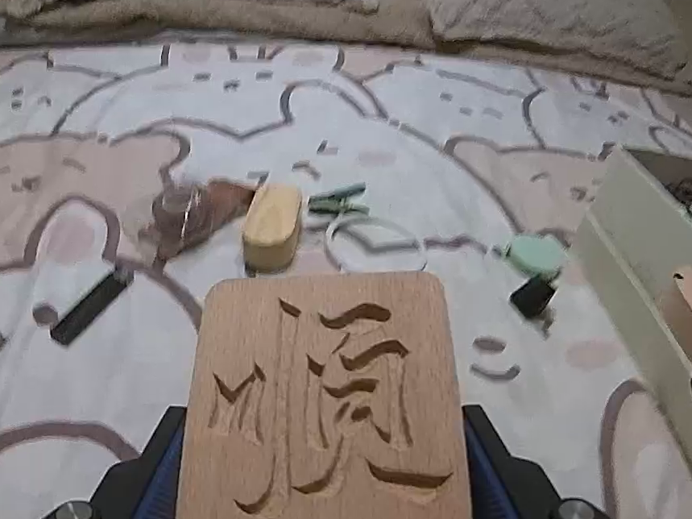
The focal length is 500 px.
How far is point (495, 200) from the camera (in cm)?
46.4
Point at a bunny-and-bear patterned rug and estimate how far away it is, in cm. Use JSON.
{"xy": [0, 156], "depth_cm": 45.6}
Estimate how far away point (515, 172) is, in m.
0.511
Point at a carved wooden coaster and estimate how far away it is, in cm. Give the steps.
Pixel: (322, 454)
Edges: (185, 430), (461, 421)
Apparent size = √((461 − 185)² + (430 − 421)²) = 276 px
Physical size ≈ 6.0 cm
Depth = focal length × physical size ÷ apparent size = 500 × 6.0 ÷ 276 = 10.9 cm
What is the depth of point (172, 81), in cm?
61.3
